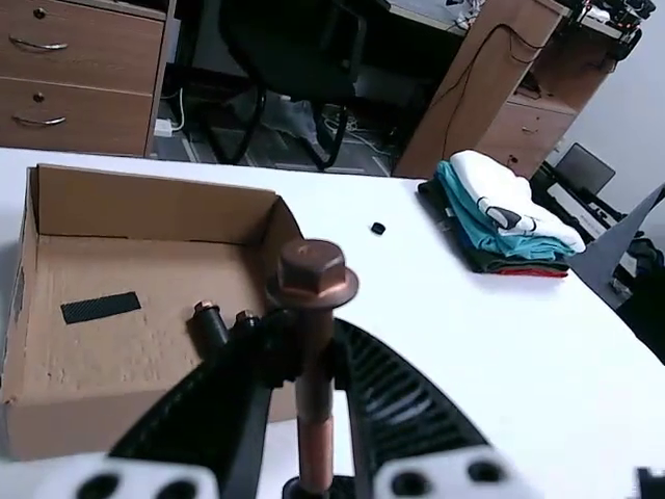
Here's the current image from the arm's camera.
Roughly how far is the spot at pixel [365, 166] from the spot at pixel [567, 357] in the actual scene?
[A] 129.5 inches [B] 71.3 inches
B
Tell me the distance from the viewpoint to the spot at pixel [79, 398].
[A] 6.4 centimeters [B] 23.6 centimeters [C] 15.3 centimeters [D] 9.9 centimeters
B
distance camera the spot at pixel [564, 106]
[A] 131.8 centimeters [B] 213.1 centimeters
B
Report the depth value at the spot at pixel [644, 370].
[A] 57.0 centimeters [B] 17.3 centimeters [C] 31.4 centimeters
A
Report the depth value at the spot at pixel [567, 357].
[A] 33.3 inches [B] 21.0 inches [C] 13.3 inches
B
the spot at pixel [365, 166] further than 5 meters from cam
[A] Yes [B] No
B
